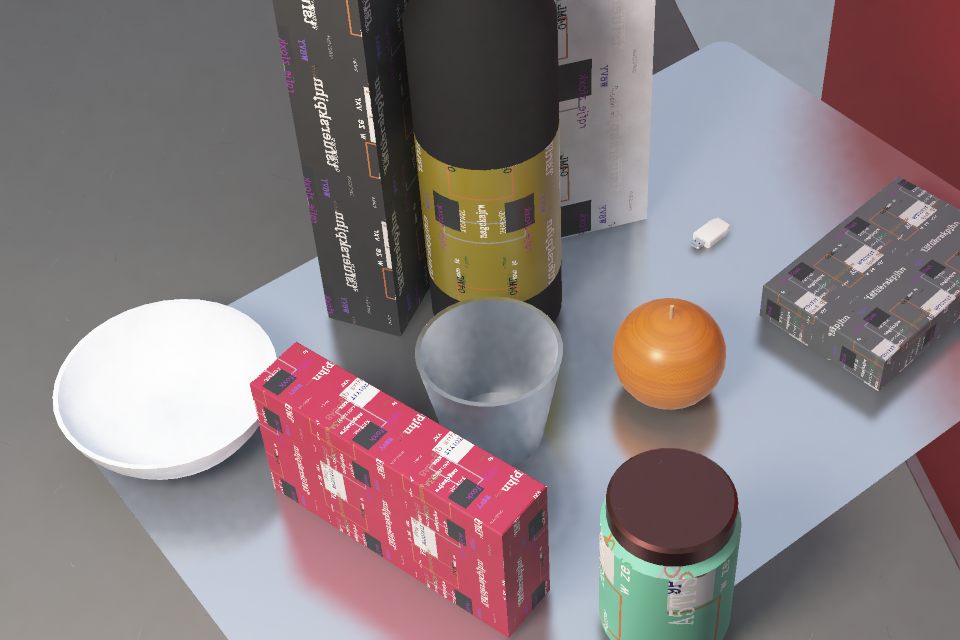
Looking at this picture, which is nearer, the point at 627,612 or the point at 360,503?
the point at 627,612

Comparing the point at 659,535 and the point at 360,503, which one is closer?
the point at 659,535

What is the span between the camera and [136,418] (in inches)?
38.46

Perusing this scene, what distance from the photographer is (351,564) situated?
897mm

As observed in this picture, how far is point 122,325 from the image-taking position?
3.221 ft

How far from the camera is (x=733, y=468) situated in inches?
36.67

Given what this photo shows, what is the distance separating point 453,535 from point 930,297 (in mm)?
364

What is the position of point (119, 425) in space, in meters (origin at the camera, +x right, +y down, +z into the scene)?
(-0.228, 0.067, 0.971)

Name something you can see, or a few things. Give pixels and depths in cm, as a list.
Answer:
- plug (710, 233): 106.3 cm
- box (874, 284): 99.0 cm

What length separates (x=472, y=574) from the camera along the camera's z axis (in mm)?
836

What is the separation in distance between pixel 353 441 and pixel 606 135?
30.5 cm

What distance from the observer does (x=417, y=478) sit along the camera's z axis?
81.3cm

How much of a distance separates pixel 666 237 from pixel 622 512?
0.34 metres

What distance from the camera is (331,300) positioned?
1.02 meters

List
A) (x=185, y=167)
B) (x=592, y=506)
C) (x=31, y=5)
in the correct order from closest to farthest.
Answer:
(x=592, y=506)
(x=185, y=167)
(x=31, y=5)

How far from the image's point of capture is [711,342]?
3.049ft

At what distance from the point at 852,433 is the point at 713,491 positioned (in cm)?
19.5

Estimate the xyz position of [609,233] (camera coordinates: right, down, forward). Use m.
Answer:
(0.091, -0.061, 1.078)
